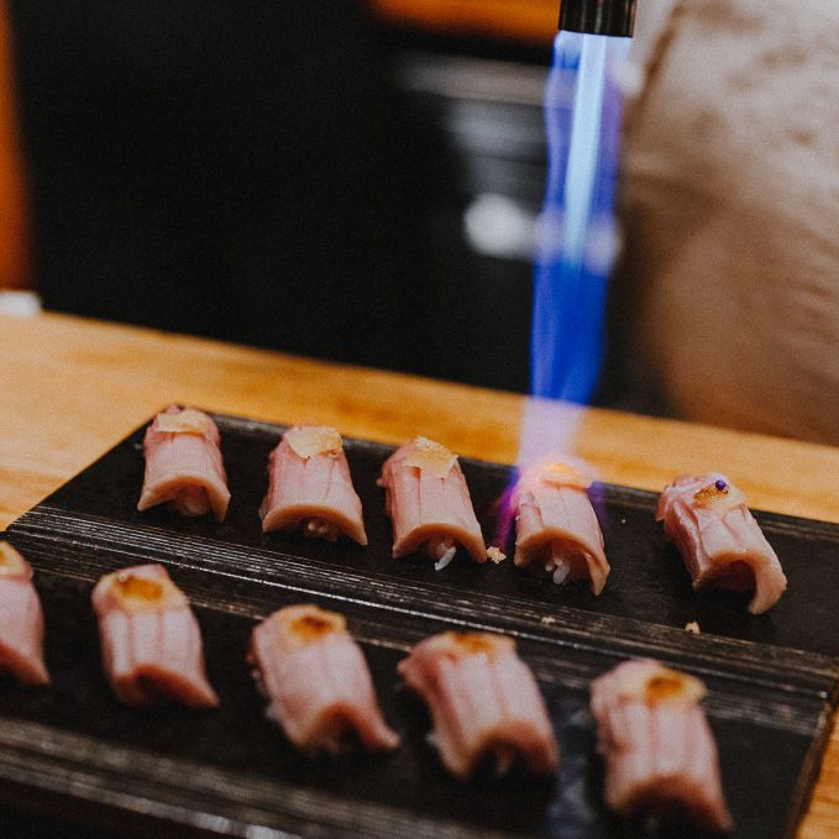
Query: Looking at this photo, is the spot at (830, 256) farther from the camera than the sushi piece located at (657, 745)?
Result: yes
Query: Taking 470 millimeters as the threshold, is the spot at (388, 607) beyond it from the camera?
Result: yes
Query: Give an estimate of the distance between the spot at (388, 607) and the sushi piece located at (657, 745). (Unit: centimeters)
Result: About 11.5 centimeters.
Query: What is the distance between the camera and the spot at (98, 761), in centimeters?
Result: It's about 52.4 centimeters away.
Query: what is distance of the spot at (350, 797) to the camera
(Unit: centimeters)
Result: Its depth is about 51.7 centimeters.
